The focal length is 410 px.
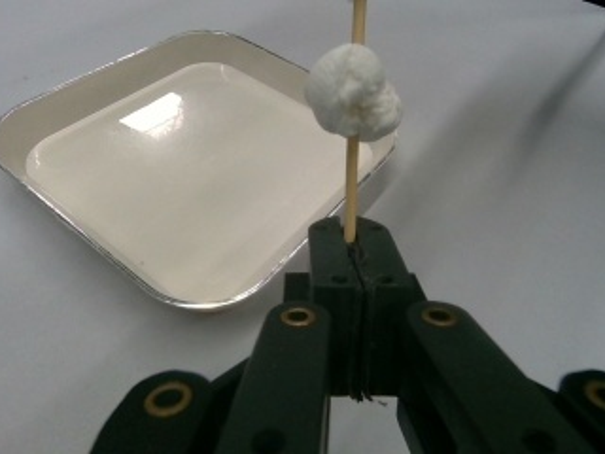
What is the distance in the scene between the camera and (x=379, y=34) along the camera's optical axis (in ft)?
1.019

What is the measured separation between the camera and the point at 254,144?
8.45 inches

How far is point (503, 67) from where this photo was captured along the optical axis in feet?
0.988

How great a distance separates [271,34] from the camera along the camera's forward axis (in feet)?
0.959

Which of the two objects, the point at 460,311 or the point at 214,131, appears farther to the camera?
the point at 214,131

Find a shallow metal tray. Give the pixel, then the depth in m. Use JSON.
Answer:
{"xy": [72, 93], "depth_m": 0.204}

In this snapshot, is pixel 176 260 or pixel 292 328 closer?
pixel 292 328

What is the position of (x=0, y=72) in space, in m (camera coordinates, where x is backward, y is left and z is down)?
(-0.232, 0.173, -0.089)

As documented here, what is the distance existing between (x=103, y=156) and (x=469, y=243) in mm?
180

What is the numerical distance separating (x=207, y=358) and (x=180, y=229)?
58 mm

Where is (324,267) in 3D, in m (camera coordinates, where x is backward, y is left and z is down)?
(-0.088, -0.005, 0.009)

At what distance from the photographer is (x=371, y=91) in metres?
0.090

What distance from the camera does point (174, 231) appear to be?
17.5cm

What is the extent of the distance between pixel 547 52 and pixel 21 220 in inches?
14.81

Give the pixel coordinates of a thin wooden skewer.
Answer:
[352, 178]

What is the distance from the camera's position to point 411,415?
0.071 metres

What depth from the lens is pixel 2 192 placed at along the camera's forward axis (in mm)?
180

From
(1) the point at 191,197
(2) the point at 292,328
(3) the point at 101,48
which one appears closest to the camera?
(2) the point at 292,328
